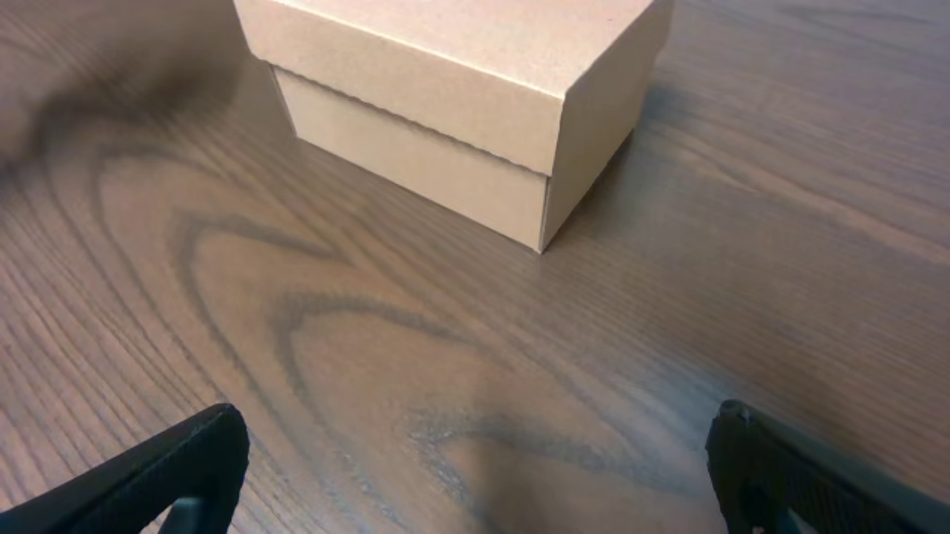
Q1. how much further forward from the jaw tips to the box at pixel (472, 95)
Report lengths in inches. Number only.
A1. 5.6

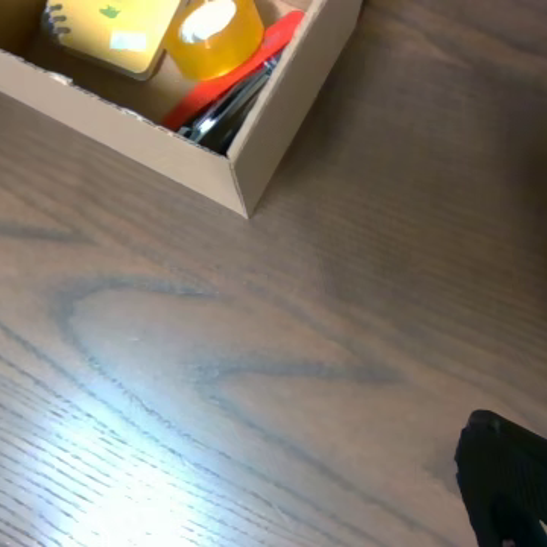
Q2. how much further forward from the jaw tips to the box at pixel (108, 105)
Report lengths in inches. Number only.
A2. 5.5

